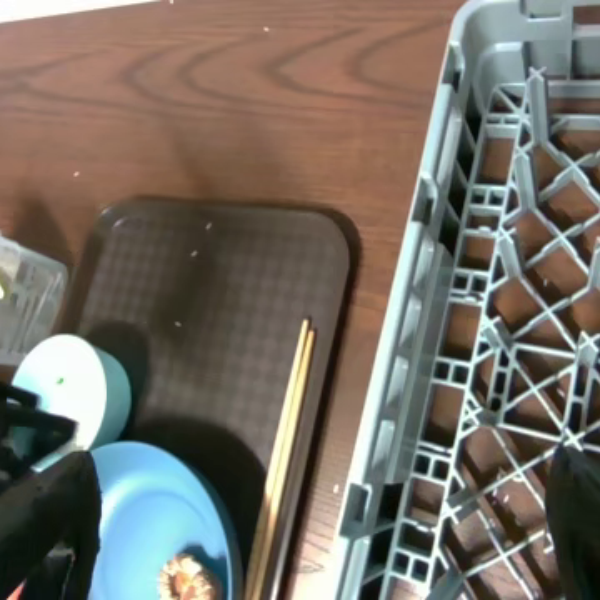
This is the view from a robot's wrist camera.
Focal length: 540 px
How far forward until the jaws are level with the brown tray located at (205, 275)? The gripper's remaining advance to be level with the brown tray located at (205, 275) is 0.393m.
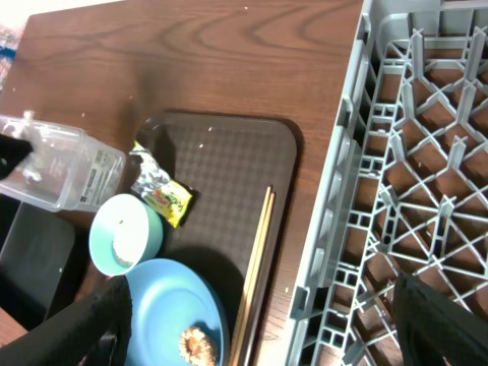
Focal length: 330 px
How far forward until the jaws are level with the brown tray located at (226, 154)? The gripper's remaining advance to be level with the brown tray located at (226, 154) is 0.393m.
